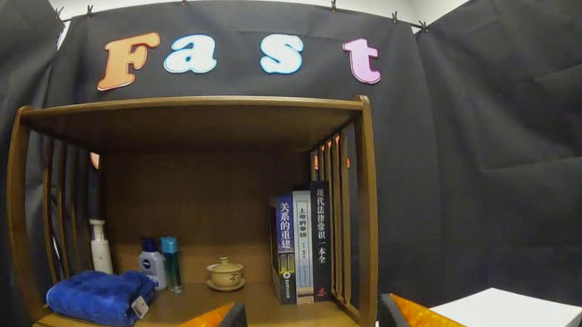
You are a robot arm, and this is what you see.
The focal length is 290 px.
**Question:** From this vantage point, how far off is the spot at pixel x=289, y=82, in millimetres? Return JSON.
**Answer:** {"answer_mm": 1294}

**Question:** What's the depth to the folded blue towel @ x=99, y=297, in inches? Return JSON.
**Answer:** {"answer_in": 14.7}

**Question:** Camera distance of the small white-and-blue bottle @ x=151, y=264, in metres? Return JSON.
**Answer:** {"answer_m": 0.593}

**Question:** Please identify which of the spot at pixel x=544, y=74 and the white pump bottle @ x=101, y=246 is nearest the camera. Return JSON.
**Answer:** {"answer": "white pump bottle @ x=101, y=246"}

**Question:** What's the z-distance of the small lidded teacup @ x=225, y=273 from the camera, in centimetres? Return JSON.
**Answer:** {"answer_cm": 61.8}

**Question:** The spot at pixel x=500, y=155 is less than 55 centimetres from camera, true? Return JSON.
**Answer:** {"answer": false}

